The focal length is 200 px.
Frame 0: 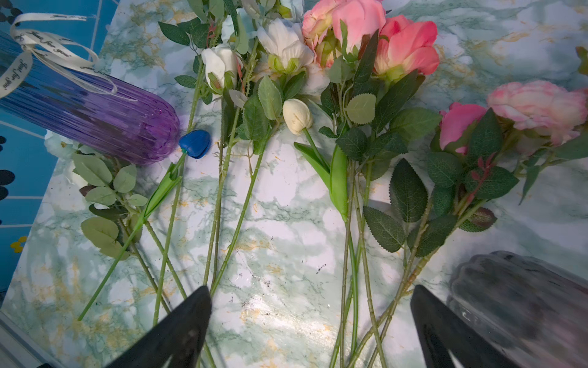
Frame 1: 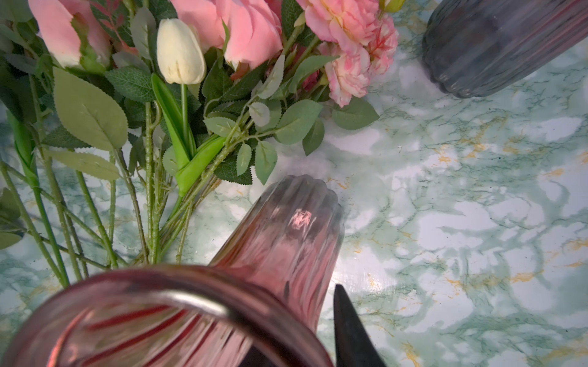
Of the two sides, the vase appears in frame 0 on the left.
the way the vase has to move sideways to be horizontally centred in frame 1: left.
